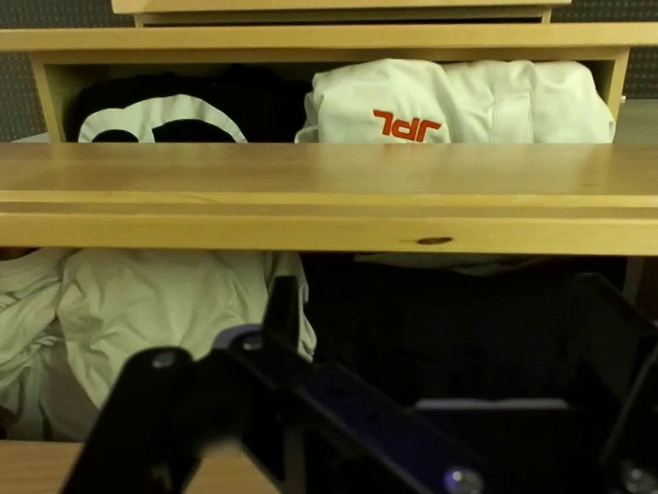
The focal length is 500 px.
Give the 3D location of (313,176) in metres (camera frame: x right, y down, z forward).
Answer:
(-0.009, -0.043, 0.309)

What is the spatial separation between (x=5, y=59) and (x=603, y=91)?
155.6 cm

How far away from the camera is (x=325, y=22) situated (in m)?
0.704

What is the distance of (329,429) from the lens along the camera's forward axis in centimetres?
8.4

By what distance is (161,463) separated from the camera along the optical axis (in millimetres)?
82

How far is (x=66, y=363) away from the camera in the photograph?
35.4 cm

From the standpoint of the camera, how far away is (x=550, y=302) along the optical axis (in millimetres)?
351

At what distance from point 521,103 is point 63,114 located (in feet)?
1.520

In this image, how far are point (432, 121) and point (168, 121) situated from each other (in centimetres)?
26.7

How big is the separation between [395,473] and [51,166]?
35.2 centimetres

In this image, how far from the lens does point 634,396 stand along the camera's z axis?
0.090 metres

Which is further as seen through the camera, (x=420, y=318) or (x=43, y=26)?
(x=43, y=26)

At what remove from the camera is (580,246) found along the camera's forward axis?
236 mm

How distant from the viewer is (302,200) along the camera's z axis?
0.867ft

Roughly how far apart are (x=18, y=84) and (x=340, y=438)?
171.0cm

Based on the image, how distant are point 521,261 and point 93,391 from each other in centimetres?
31.1

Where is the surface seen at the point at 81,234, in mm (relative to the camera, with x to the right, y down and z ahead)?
(-125, -6, 257)

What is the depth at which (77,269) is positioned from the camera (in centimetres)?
32.8

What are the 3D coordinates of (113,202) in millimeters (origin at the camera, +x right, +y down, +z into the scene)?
(-115, -24, 271)

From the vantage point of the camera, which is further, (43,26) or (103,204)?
(43,26)

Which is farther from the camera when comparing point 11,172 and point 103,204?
point 11,172

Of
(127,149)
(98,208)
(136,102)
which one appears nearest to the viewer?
(98,208)

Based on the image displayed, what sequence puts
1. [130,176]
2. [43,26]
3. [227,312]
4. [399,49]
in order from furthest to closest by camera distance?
[43,26]
[399,49]
[227,312]
[130,176]
